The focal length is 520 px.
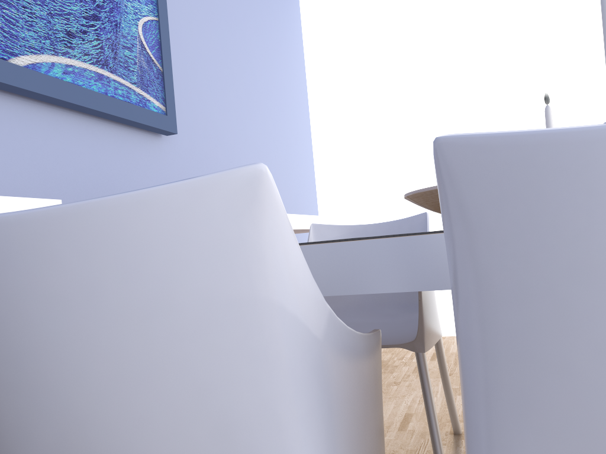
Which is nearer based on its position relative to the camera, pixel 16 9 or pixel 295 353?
pixel 295 353

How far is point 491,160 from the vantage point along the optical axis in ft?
1.18

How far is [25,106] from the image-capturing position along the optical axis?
1.47m

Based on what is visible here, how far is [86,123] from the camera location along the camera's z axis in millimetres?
1695

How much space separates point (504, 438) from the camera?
1.31 ft

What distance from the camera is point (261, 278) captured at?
449 mm

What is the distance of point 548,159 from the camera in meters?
0.33

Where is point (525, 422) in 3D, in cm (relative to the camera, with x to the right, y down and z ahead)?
(16, 14, 38)

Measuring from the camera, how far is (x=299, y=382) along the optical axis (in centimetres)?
47

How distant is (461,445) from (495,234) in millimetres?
1614

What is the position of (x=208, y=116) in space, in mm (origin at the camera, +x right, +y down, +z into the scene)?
(-443, -521, 2464)

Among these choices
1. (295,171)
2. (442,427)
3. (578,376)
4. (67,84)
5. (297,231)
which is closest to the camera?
(578,376)

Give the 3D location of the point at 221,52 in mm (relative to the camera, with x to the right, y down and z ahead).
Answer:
(-413, -878, 2644)

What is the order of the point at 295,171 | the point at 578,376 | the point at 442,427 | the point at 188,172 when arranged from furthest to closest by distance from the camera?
the point at 295,171, the point at 188,172, the point at 442,427, the point at 578,376

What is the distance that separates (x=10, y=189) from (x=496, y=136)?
1.39 m

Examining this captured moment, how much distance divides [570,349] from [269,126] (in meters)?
2.91

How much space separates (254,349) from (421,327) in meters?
1.12

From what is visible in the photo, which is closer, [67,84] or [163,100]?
[67,84]

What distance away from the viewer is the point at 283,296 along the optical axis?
0.46m

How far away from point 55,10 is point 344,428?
1498mm

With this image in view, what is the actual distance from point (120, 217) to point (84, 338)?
4.4 inches

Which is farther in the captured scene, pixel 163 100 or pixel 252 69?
pixel 252 69

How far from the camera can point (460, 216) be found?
15.3 inches
